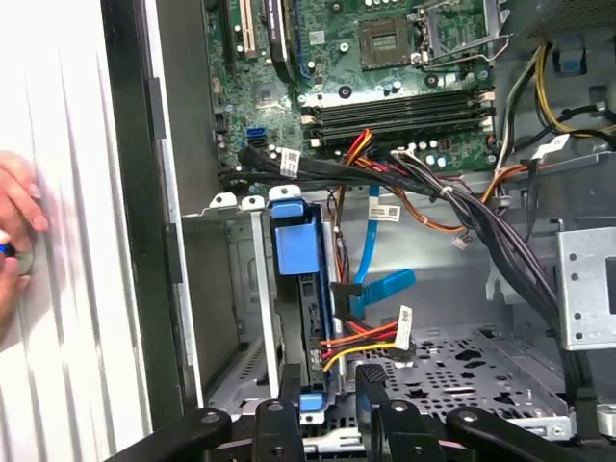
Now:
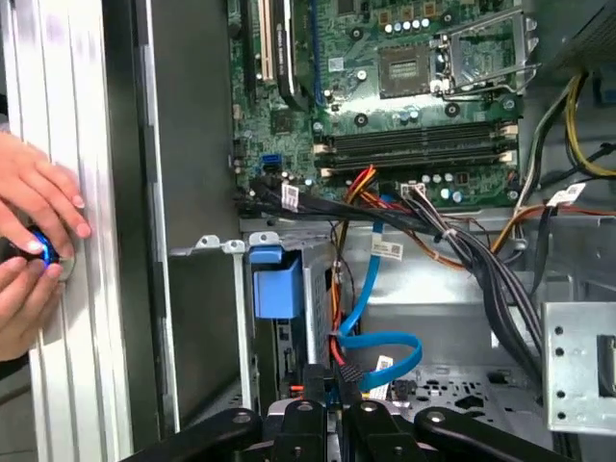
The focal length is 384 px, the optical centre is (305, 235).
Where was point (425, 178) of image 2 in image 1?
[412, 145]
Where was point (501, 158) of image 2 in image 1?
[482, 122]
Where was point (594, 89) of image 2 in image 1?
[554, 60]
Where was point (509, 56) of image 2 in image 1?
[480, 29]
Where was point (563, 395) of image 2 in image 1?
[579, 316]
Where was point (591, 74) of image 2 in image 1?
[554, 44]
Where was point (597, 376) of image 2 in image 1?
[607, 296]
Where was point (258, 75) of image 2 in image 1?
[238, 47]
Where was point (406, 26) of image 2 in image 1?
[385, 0]
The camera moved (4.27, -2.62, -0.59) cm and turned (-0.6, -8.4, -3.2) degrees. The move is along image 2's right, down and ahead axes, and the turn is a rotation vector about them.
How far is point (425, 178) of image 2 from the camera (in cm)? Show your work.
In image 1: (412, 145)
Lens distortion: small
Without the rotation = (412, 145) rotated by (0.6, 8.4, 3.2) degrees = (481, 144)
Parallax in x = 481 - 425 = 56 px
Pixels from centre = 481 - 305 = 176 px
Depth = (focal length * move right - pixels from centre * move ahead) / parallax = (384 * 4.27 - 176 * (-0.59)) / 56 = (1639.68 - (-103.84)) / 56 = 1743.52 / 56 = 31.1 cm
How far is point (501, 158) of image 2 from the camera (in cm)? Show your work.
In image 1: (482, 122)
Lens distortion: small
Without the rotation = (482, 122) rotated by (0.6, 8.4, 3.2) degrees = (563, 120)
Parallax in x = 563 - 501 = 62 px
Pixels from centre = 563 - 305 = 258 px
Depth = (focal length * move right - pixels from centre * move ahead) / parallax = (384 * 4.27 - 258 * (-0.59)) / 62 = (1639.68 - (-152.22)) / 62 = 1791.9 / 62 = 28.9 cm
